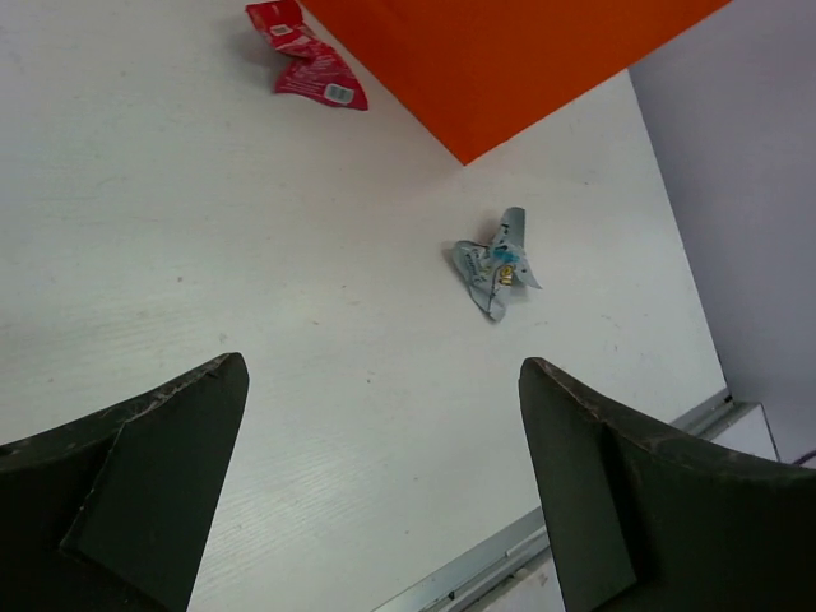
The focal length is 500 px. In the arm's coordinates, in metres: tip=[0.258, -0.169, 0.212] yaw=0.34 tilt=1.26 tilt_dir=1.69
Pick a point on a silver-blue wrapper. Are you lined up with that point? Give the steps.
Silver-blue wrapper: at (495, 262)
Spot straight below the gripper: (204, 417)
Gap right in the image ≈ 0.229 m
Gap up in the image ≈ 0.150 m
Image right, in the arm's axes = (cos(yaw), sin(yaw)) = (cos(0.34), sin(0.34)) = (0.943, 0.333)
Image up, in the arm's axes = (-sin(yaw), cos(yaw)) = (-0.333, 0.943)
Move = gap right · image right + gap up · image up = 0.229 · (0.943, 0.333) + 0.150 · (-0.333, 0.943) = (0.166, 0.218) m
Target = tip + move = (0.258, -0.169) + (0.166, 0.218) = (0.424, 0.049) m
Length of the move = √(0.166² + 0.218²) = 0.274 m
Lined up (within 0.02 m)? 0.274 ≥ 0.02, so no
